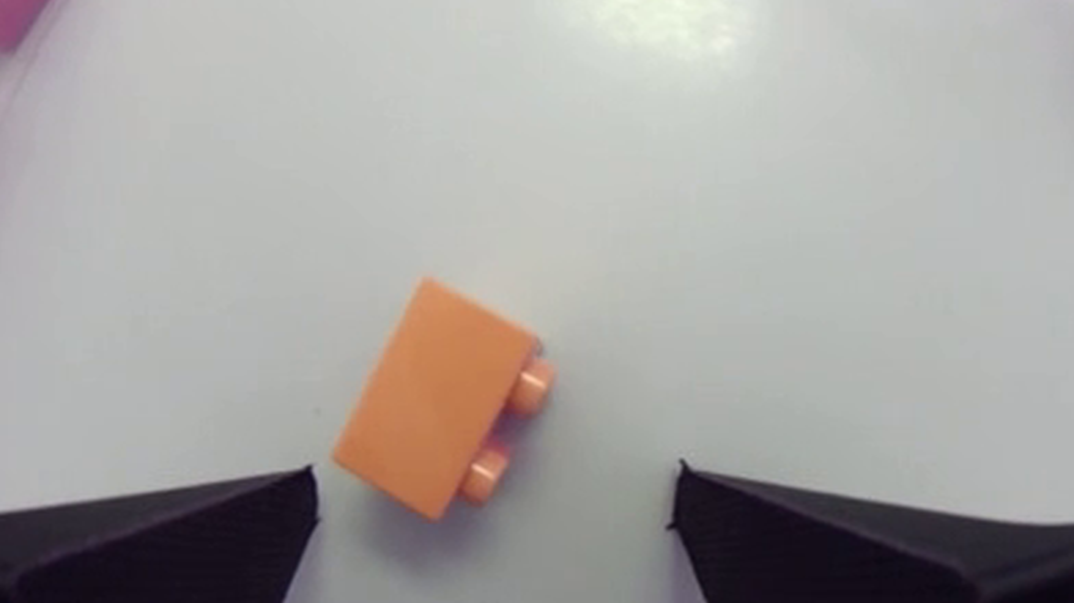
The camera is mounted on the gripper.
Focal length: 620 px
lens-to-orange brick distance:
4 in
